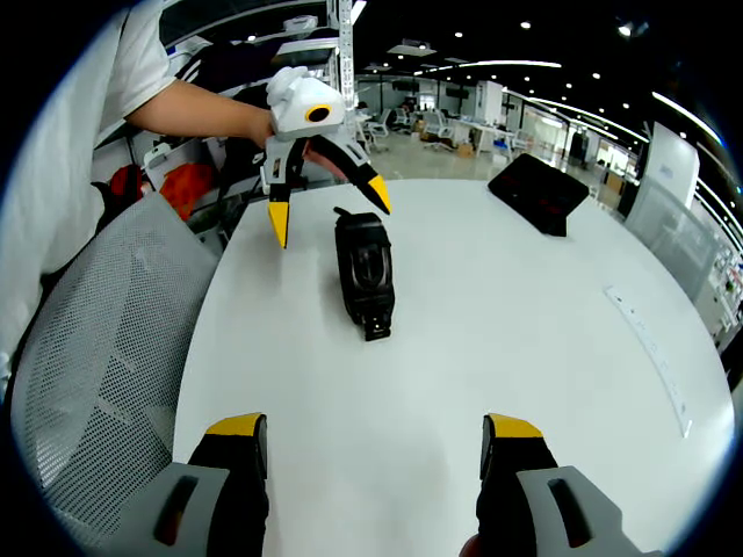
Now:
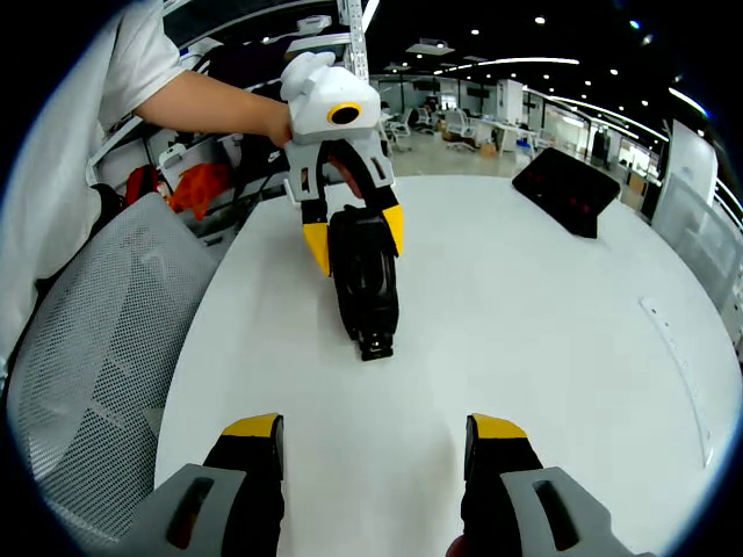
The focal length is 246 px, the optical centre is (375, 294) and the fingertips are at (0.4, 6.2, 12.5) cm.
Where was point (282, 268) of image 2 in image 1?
[282, 264]
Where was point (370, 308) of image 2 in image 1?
[371, 296]
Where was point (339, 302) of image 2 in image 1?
[343, 292]
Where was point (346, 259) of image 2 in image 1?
[351, 255]
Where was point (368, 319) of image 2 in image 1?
[369, 304]
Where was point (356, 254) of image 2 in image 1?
[363, 252]
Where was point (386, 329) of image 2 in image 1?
[385, 313]
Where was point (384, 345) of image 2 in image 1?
[384, 326]
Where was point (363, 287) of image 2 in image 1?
[370, 278]
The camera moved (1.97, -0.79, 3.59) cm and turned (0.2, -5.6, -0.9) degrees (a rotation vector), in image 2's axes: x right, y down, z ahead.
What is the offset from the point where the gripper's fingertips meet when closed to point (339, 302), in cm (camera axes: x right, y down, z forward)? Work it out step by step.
Match in image 1: (343, 292)
Lens distortion: small
Without the rotation = (343, 292) rotated by (-0.2, 5.6, 0.9) degrees = (367, 293)
Disparity in x = 367 - 339 = 28 px
Pixels from centre = 367 - 375 = -8 px
Depth = (focal length · move right - pixels from centre · move ahead) / disparity = (246 · 1.97 - (-8) · 3.59) / 28 = (484.62 - (-28.72)) / 28 = 513.34 / 28 = 18.3 cm
Right of the camera = (x - centre x) · depth / focal length = (339 - 375) · 18.3 / 246 = -2.7 cm
Down from the camera = (y - centre y) · depth / focal length = (302 - 294) · 18.3 / 246 = 0.6 cm
Offset = (right, down, depth) - fingertips = (-2.7, 0.6, 18.3) - (0.4, 6.2, 12.5) = (-3.1, -5.6, 5.8) cm
Between the fingers? no
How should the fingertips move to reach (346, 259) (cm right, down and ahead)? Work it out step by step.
Match in image 1: (351, 255)
Lens distortion: small
Without the rotation = (351, 255) rotated by (-0.2, 5.6, 0.9) degrees = (376, 256)
Disparity in x = 376 - 346 = 30 px
Pixels from centre = 376 - 375 = 1 px
Depth = (focal length · move right - pixels from centre · move ahead) / disparity = (246 · 1.97 - 1 · 3.59) / 30 = (484.62 - 3.59) / 30 = 481.03 / 30 = 16.0 cm
Right of the camera = (x - centre x) · depth / focal length = (346 - 375) · 16.0 / 246 = -1.9 cm
Down from the camera = (y - centre y) · depth / focal length = (259 - 294) · 16.0 / 246 = -2.3 cm
Offset = (right, down, depth) - fingertips = (-1.9, -2.3, 16.0) - (0.4, 6.2, 12.5) = (-2.3, -8.5, 3.5) cm
Between the fingers? no
